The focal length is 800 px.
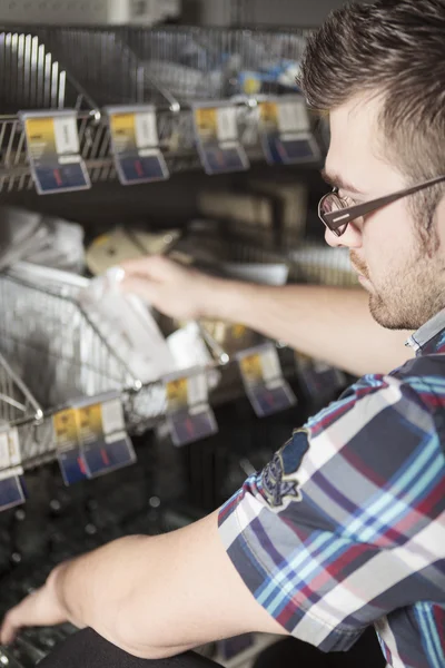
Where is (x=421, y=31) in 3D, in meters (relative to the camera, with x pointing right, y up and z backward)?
(0.21, 0.33, -0.86)

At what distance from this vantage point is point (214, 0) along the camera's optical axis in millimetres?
2023

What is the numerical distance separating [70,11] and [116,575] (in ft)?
3.69

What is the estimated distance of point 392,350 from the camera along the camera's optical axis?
152 centimetres

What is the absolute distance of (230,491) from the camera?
2.12 meters

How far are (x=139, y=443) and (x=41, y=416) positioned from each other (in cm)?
83

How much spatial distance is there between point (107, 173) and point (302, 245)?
684 millimetres

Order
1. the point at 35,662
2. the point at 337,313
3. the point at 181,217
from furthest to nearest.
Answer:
1. the point at 181,217
2. the point at 337,313
3. the point at 35,662

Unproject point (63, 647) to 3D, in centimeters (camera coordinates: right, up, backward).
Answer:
(-22, -43, -110)

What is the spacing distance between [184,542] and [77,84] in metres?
0.86

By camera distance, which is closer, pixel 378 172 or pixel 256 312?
pixel 378 172

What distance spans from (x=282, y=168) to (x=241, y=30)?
0.66m

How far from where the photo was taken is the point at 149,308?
1633 mm

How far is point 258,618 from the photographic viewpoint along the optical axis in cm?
87

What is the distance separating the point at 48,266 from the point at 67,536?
0.63 m

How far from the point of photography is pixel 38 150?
4.08ft

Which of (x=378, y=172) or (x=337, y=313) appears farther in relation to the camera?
(x=337, y=313)

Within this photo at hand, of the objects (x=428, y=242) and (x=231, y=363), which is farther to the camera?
(x=231, y=363)

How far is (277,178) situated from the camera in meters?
2.32

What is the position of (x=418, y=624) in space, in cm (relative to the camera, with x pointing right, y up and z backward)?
(21, -32, -87)

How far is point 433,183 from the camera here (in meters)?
0.86

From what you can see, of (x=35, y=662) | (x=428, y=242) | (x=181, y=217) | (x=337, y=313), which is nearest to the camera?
(x=428, y=242)

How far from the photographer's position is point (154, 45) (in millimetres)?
1733
